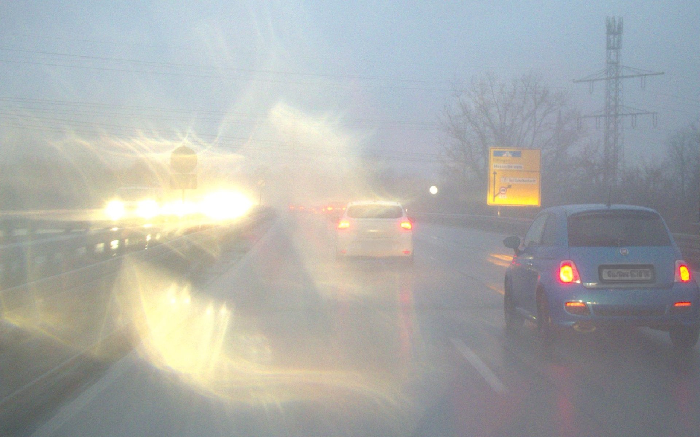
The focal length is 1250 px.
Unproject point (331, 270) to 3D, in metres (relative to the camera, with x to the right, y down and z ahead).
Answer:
(-0.33, 1.15, 25.92)

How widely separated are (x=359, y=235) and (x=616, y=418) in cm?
1490

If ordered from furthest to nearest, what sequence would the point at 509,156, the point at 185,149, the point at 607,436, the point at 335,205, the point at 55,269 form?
the point at 509,156 > the point at 185,149 > the point at 335,205 > the point at 55,269 > the point at 607,436

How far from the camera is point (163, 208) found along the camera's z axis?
52.5 meters

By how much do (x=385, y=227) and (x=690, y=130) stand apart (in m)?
14.7

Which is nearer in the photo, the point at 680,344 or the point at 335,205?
the point at 680,344

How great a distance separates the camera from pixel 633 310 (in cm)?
1158

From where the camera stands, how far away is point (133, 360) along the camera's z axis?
1159cm

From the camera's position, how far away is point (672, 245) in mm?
11674

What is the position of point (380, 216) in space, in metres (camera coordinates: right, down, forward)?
(0.69, 0.05, 26.08)

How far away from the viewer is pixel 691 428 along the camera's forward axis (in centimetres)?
1152

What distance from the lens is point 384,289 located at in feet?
85.9

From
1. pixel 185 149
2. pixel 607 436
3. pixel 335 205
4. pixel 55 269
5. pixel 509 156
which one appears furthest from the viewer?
pixel 509 156

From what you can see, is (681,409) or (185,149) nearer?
(681,409)

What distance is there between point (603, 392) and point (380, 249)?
14602 millimetres

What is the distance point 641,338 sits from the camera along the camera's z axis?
11.6 m

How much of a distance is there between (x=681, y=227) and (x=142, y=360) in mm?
5200

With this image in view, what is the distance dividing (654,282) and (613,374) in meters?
0.93

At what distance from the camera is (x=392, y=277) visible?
26.1 meters

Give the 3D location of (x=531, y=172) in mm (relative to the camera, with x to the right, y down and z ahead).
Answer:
(10380, -2336, 70757)

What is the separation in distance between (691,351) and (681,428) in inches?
27.9

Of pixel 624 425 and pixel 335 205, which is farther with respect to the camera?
pixel 335 205

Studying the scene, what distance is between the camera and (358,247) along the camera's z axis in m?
26.1
